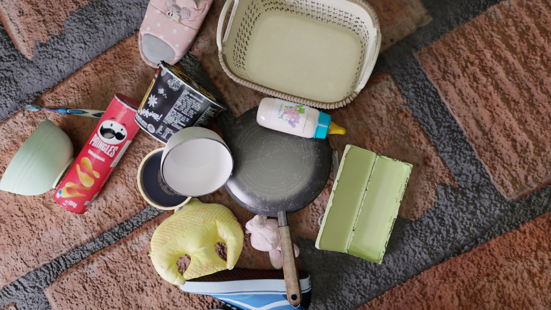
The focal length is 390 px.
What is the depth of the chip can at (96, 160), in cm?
74.9
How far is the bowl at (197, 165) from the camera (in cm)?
64.7
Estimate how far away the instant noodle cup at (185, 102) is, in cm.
69.2
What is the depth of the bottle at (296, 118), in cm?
64.3
